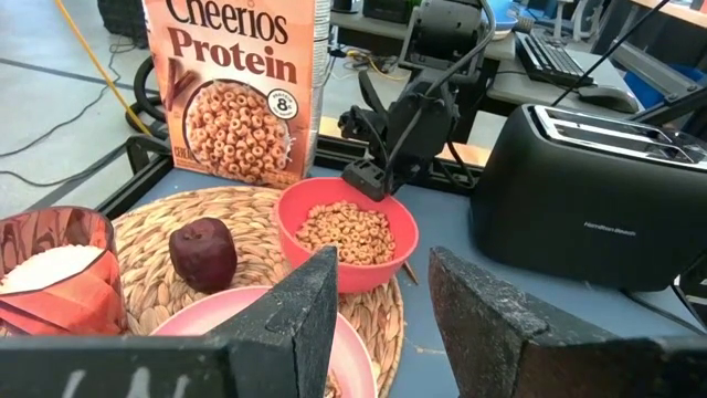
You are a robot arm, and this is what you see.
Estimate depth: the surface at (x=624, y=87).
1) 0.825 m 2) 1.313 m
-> 1)
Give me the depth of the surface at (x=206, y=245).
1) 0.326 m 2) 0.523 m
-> 1)
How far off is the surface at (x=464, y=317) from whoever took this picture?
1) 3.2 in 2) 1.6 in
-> 1)
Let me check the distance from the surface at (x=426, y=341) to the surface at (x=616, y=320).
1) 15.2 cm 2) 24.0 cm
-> 2)
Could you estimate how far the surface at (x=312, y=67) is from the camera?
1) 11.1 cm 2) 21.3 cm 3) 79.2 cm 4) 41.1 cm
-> 4)
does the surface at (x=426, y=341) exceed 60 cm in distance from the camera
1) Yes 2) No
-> 2)
